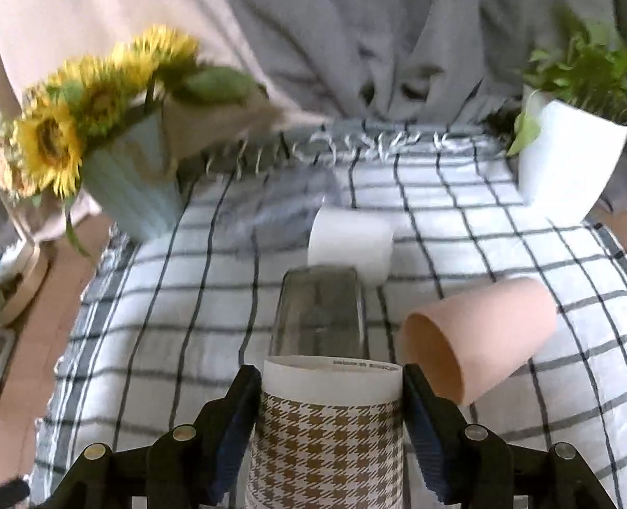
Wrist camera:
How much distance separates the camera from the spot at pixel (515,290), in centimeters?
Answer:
18.8
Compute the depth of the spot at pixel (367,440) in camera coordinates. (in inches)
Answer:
3.1
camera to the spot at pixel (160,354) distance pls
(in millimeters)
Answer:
266
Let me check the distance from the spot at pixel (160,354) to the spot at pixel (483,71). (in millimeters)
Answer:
531
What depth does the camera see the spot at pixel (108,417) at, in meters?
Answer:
0.222
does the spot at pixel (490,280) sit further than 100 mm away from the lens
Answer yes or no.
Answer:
Yes.
